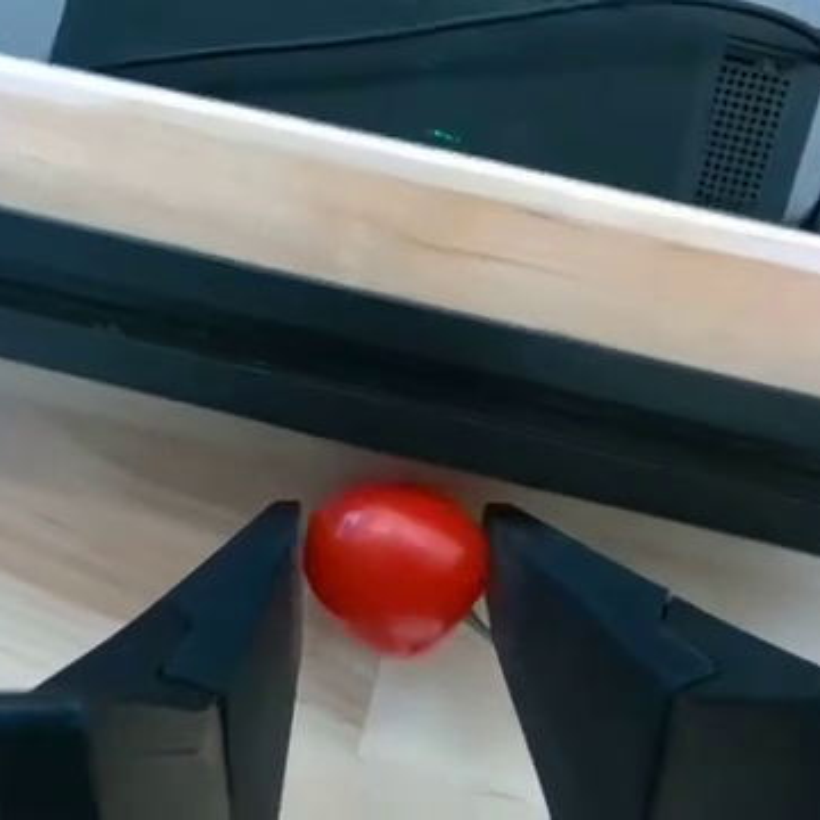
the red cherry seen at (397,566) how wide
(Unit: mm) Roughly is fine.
About 25 mm, judging by the image.
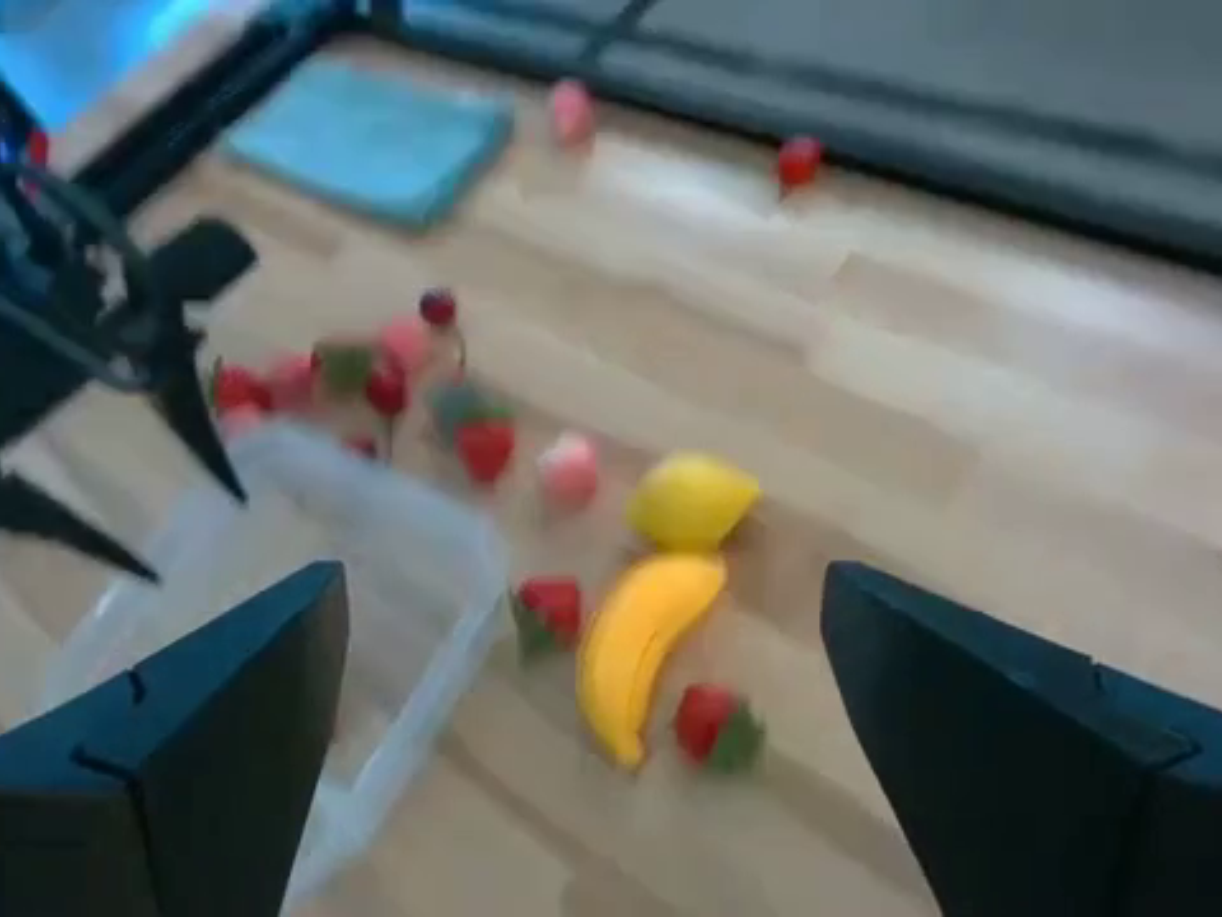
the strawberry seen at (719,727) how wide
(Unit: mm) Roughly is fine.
About 36 mm, judging by the image.
